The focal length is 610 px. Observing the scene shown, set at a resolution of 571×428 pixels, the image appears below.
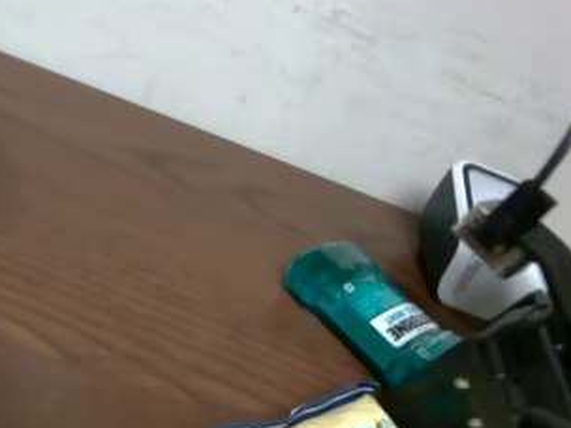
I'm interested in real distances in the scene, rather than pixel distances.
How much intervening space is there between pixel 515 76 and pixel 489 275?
20.7 centimetres

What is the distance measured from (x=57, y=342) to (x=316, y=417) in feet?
0.46

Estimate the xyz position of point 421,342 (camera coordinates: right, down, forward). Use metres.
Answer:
(0.080, 0.077, 0.376)

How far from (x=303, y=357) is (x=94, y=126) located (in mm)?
274

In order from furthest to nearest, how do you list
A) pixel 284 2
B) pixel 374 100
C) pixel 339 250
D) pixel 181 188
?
pixel 374 100, pixel 284 2, pixel 181 188, pixel 339 250

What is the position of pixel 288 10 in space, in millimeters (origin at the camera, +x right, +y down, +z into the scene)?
(0, -184, 563)

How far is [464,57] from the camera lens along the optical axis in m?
0.59

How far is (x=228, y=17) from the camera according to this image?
0.56 metres

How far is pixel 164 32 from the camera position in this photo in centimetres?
56.5

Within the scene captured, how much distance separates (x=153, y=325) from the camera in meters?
0.35

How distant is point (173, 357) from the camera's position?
338 millimetres

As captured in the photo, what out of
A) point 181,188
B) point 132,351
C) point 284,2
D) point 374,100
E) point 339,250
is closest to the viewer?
point 132,351

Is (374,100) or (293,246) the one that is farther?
(374,100)

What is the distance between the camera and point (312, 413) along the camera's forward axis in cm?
32.0

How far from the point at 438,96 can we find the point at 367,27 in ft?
0.32

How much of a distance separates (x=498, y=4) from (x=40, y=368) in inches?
19.38

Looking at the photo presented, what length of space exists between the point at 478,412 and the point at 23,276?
25.9 cm

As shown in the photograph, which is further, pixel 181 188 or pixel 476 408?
pixel 181 188

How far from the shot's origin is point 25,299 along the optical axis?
1.053 feet

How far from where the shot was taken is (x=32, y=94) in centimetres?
51.5

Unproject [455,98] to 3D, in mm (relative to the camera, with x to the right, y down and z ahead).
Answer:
(158, -109, 609)

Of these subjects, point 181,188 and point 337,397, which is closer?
point 337,397

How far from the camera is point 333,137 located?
62.1 cm
